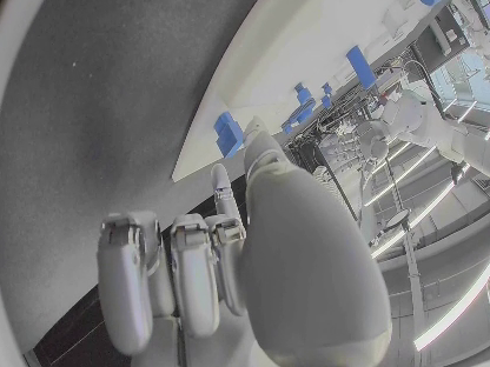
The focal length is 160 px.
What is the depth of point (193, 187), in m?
0.28
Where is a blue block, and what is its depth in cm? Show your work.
Position in the image: (230, 135)
Endpoints: (218, 139), (239, 128)
Span in pixels = sqrt((239 - 218)^2 + (139 - 128)^2) = 24 px
Physical span ≈ 2.0 cm
Depth = focal length * physical span / span in pixels = 160 * 2.0 / 24 = 13.3 cm
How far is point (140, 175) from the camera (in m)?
0.12
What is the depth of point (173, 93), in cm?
7.8
